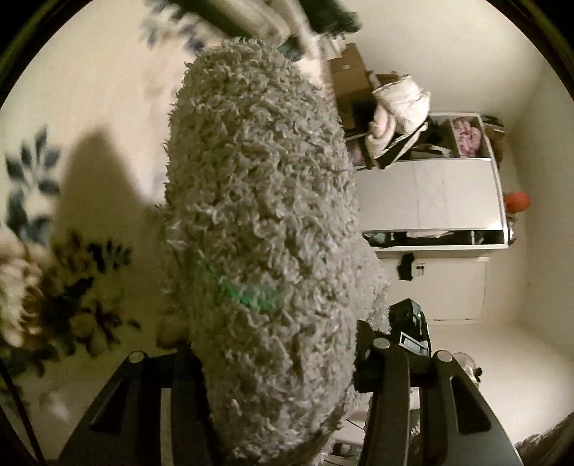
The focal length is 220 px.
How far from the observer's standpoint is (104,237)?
147 millimetres

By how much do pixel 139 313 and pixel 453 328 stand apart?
3.296m

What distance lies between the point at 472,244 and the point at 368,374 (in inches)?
100.14

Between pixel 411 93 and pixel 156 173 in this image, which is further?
pixel 411 93

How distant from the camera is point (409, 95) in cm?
121.9

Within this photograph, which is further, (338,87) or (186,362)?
(338,87)

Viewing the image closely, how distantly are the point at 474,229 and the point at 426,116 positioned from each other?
129.2 centimetres

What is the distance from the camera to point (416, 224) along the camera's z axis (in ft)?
6.759

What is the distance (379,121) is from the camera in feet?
4.331

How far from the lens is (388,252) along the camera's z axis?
267.4 cm

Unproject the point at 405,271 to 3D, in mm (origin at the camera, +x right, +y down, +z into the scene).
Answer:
(1529, 360, 2568)

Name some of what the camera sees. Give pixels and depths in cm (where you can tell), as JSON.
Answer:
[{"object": "fluffy grey pants", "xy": [262, 233], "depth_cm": 5.7}, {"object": "floral bedspread", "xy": [72, 222]}, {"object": "flowered bedspread", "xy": [54, 287]}]

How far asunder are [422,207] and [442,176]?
43.7 centimetres

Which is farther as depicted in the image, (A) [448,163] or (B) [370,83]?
(A) [448,163]

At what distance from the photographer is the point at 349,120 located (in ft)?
5.295

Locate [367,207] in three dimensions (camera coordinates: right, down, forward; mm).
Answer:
(894, -415, 2358)

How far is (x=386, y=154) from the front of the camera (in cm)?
154.7

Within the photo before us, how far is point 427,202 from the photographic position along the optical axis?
1989 millimetres
